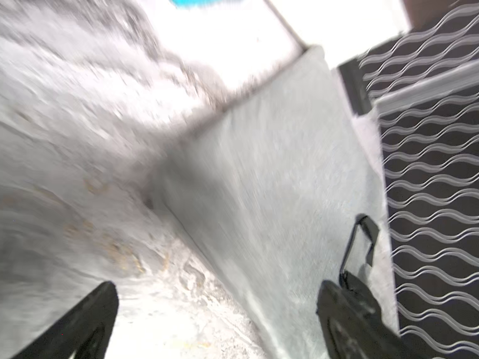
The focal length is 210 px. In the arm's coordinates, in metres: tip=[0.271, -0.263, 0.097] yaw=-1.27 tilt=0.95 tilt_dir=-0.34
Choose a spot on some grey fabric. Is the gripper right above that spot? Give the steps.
Grey fabric: at (273, 181)
Where the gripper would land: (147, 273)
Offset right in the image ≈ 0.108 m
Offset up in the image ≈ 0.076 m
Image right, in the arm's axes = (cos(yaw), sin(yaw)) = (cos(-1.27), sin(-1.27)) = (0.296, -0.955)
Image up, in the arm's axes = (-sin(yaw), cos(yaw)) = (0.955, 0.296)
Move = offset right × image right + offset up × image up = 0.108 × (0.296, -0.955) + 0.076 × (0.955, 0.296) = (0.105, -0.081) m
New position = tip + move = (0.271, -0.263) + (0.105, -0.081) = (0.376, -0.344) m
Length of the move = √(0.105² + (-0.081)²) = 0.133 m
Lined up (within 0.02 m)? 0.133 ≥ 0.02, so no
